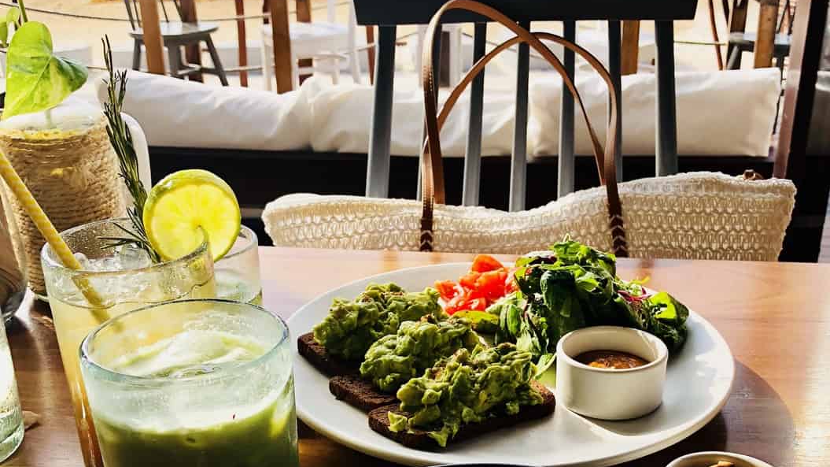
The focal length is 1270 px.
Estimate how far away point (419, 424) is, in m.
0.626
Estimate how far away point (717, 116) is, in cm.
166.4
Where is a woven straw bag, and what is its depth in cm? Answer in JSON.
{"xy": [577, 216], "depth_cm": 101.0}
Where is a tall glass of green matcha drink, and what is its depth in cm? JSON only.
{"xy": [193, 447], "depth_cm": 47.3}
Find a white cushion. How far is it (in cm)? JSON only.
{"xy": [350, 109], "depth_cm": 166.0}
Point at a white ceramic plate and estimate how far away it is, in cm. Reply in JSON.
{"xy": [534, 440], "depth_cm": 63.9}
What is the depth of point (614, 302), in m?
0.716
